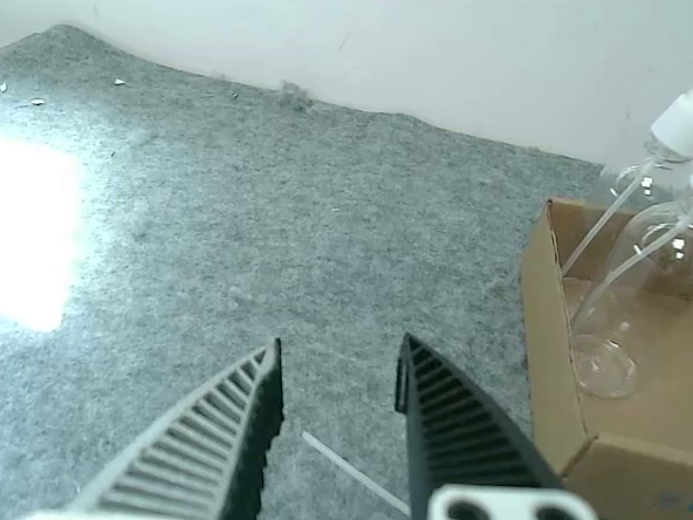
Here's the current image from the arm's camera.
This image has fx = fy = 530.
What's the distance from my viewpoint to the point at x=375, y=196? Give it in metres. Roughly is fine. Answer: Looks like 0.45 metres.
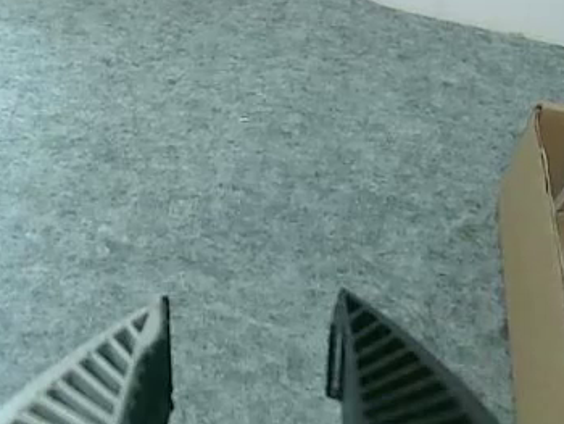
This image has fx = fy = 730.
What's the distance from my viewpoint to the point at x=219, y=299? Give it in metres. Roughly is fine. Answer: Looks like 0.34 metres.
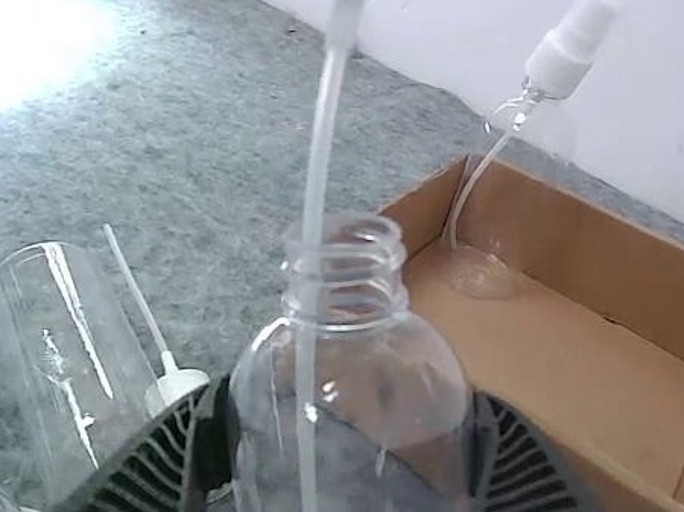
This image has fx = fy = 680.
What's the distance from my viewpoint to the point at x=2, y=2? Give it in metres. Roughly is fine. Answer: Looks like 0.52 metres.
